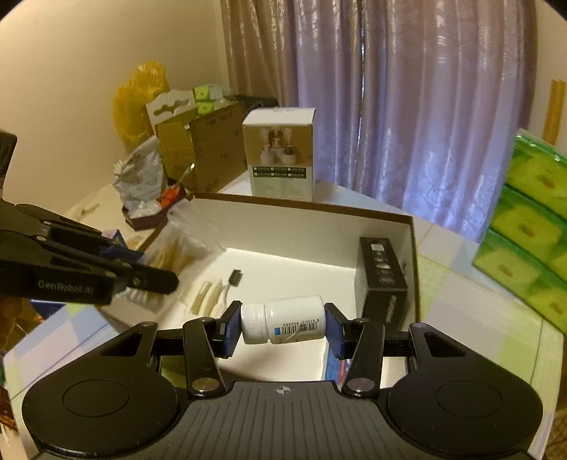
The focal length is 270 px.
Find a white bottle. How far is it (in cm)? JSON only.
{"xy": [296, 318], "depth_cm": 12.6}
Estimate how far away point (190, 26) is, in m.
1.25
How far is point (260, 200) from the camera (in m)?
0.38
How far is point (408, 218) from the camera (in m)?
0.32
